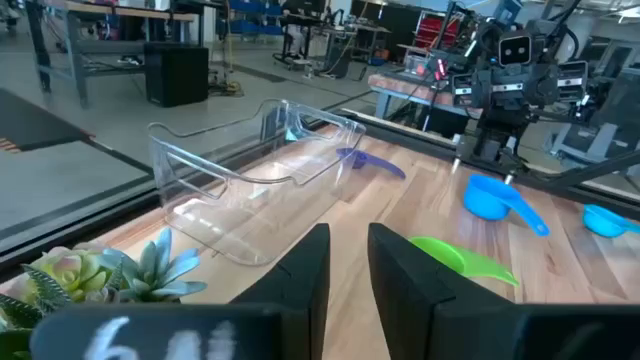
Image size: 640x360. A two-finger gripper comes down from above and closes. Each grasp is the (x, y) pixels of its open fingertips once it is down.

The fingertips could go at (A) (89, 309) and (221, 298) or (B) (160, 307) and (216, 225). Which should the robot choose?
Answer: A

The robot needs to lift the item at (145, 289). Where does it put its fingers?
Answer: [[86, 275], [220, 317]]

